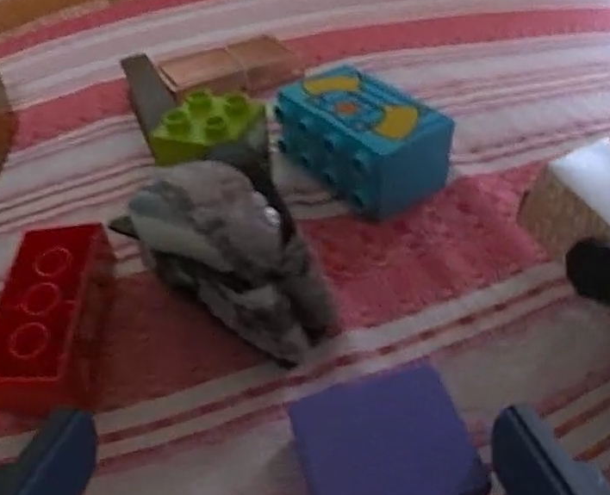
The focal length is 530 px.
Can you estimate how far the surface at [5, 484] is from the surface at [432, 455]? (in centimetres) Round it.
9
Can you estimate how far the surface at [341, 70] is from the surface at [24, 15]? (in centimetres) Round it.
34
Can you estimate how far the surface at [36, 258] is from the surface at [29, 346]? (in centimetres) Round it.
3
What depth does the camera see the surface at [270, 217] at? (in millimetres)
138
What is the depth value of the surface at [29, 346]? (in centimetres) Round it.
14
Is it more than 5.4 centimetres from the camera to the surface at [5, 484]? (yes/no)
yes
